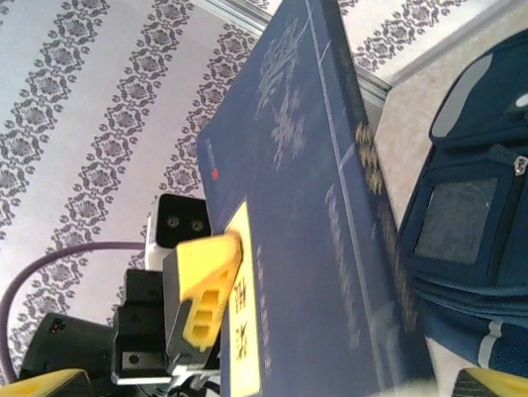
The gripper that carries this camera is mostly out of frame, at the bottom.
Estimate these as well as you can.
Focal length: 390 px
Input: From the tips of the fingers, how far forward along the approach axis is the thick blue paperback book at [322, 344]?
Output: 2.8 cm.
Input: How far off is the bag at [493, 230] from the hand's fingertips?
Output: 29.0 cm in a straight line.
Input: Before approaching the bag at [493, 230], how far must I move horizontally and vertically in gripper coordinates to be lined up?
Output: It's 18.2 cm right and 5.6 cm down.
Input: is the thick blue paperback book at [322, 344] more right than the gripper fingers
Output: yes
